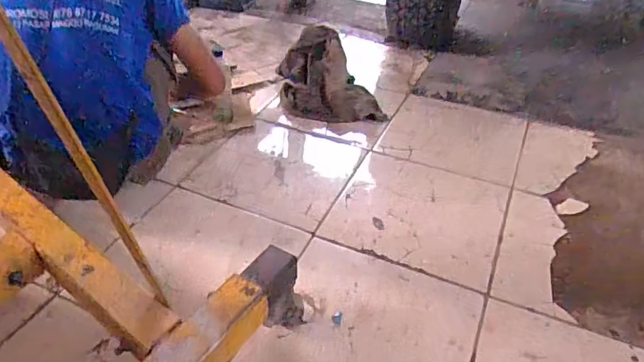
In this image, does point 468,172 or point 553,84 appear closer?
point 468,172

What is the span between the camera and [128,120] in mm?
1107

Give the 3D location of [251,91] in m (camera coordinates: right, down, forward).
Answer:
(-0.242, -0.306, 1.650)

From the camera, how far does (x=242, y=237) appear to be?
3.595 ft

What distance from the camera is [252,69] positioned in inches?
68.88

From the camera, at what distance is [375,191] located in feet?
4.123

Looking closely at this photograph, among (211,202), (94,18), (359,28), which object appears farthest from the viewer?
(359,28)

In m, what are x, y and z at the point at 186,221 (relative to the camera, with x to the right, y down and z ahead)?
(-0.322, 0.095, 1.126)

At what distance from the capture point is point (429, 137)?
1.458m

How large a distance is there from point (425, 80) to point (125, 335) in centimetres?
141.2

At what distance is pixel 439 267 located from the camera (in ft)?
3.488

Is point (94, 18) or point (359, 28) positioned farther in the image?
point (359, 28)

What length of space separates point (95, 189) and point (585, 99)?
61.09 inches

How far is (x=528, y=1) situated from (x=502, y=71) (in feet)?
2.796

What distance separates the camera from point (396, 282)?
1.030m

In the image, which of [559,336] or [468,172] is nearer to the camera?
[559,336]

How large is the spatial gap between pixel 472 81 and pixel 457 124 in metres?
0.308

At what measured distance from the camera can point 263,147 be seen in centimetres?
139.7

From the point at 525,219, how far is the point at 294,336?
2.126ft

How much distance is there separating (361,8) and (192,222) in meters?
1.576

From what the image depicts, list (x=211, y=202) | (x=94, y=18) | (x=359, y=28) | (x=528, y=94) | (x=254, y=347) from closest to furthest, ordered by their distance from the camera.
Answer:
(x=254, y=347), (x=94, y=18), (x=211, y=202), (x=528, y=94), (x=359, y=28)

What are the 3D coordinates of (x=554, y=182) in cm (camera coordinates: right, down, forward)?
(61.6, 0.4, 130.8)

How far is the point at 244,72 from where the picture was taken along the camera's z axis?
1733 mm
